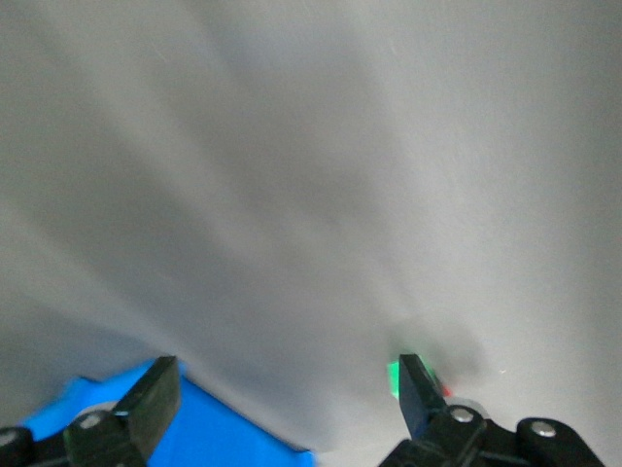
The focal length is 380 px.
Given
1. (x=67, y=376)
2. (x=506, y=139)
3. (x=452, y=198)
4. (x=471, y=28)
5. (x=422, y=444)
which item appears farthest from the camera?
(x=67, y=376)

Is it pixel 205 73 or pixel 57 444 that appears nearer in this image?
pixel 57 444

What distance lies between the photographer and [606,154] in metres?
0.251

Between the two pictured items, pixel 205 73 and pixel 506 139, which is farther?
pixel 506 139

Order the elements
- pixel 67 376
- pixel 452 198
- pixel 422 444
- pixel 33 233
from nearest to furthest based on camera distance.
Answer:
1. pixel 422 444
2. pixel 452 198
3. pixel 33 233
4. pixel 67 376

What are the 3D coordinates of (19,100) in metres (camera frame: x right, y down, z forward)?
(-0.181, -0.084, 0.230)

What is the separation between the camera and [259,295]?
337mm

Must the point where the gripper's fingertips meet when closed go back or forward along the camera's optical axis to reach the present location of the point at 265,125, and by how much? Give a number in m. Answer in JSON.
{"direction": "forward", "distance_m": 0.075}

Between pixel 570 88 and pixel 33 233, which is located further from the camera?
pixel 33 233

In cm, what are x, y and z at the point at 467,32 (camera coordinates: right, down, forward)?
(8.5, -11.3, 20.6)

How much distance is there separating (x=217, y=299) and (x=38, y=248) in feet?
0.489

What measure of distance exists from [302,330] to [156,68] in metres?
0.255

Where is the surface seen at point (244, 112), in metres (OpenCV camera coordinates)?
(-0.043, -0.078, 0.234)

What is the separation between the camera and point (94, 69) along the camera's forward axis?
0.716ft

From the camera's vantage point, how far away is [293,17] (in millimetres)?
202

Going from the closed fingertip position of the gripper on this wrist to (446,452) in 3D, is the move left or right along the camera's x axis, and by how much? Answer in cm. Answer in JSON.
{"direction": "right", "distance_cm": 4.1}

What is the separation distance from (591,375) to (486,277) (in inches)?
8.76

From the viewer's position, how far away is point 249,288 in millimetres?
332

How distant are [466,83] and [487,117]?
2.7 centimetres

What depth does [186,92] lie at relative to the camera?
22.7cm

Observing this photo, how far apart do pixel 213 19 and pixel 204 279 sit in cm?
20.2

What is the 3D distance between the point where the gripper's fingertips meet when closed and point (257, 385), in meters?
0.296

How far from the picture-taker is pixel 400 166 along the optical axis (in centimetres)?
25.8

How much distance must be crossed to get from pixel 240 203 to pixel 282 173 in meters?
0.041

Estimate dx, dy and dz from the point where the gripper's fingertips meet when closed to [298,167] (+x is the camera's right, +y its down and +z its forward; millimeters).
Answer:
(0, -110, 94)

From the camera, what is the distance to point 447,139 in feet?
0.804

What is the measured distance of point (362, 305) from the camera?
34.6 cm
